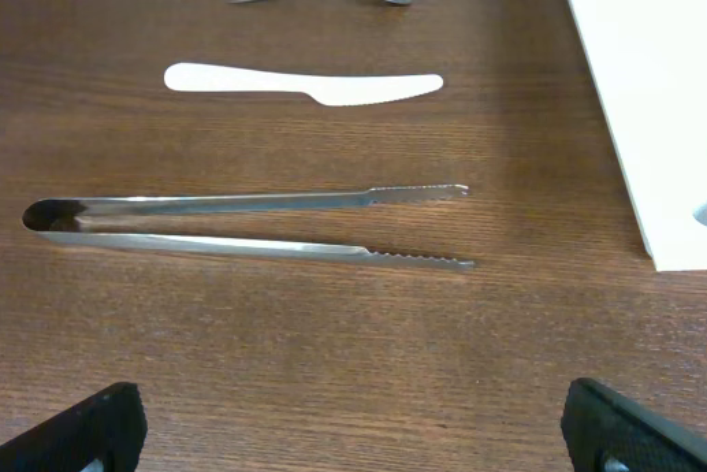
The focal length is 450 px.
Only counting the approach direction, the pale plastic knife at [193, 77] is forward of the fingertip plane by 23.4 cm.
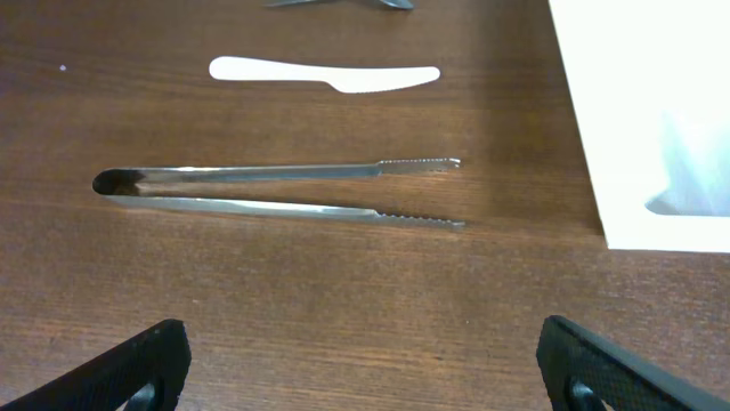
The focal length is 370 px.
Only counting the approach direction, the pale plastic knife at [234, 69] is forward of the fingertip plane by 23.6 cm.
